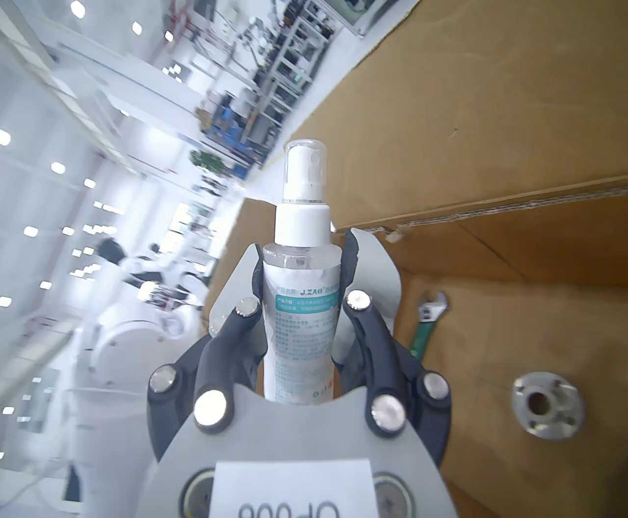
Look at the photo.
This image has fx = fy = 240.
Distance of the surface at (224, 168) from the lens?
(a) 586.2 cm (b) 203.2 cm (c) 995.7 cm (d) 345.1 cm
a
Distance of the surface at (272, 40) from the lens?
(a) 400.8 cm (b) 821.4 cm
a
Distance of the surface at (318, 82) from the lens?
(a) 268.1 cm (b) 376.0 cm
b
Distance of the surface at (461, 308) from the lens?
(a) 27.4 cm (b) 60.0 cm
a
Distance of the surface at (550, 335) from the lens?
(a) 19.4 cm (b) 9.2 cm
a
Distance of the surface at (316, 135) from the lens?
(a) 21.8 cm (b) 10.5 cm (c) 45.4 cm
a
